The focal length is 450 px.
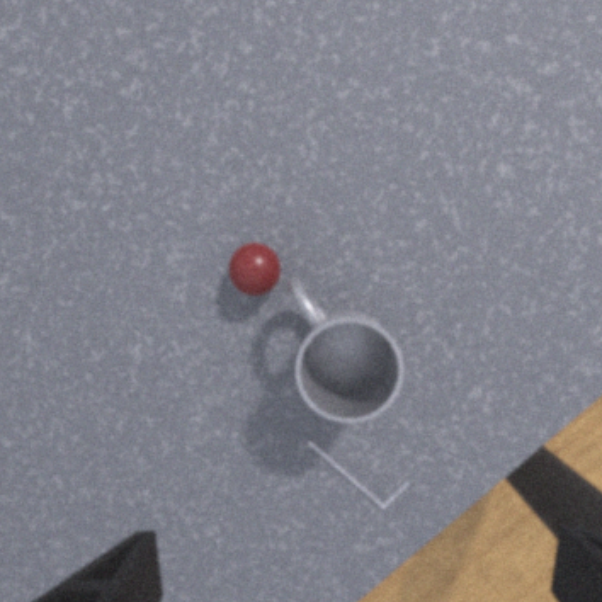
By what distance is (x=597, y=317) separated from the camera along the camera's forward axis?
352 mm

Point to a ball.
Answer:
[254, 269]

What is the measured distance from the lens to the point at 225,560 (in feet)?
1.254

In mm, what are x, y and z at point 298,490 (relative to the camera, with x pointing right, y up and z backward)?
(-3, -166, -375)

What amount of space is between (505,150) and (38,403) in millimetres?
435

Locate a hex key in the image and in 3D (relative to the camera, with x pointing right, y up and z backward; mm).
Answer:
(357, 482), at (48, -155, -368)

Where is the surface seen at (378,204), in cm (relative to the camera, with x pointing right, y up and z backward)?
(5.8, 7.1, -36.3)

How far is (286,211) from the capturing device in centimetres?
36.8

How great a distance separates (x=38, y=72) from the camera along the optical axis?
380 mm

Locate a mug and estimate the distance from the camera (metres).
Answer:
(346, 361), 0.364 metres

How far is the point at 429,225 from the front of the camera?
36.0 centimetres

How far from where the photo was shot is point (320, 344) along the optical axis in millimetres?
365

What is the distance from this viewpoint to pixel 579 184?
1.152 feet

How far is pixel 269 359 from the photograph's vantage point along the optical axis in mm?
373

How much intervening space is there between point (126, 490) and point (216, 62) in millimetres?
362
